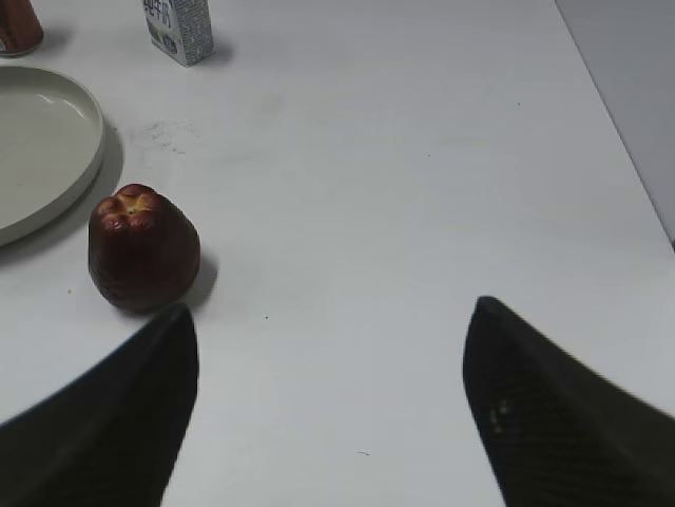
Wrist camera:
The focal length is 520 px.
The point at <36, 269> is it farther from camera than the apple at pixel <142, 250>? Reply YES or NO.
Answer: YES
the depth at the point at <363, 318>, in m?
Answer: approx. 0.350 metres
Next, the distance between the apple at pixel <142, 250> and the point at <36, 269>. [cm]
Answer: approx. 12.0 centimetres
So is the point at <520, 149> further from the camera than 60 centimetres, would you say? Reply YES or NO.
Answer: NO
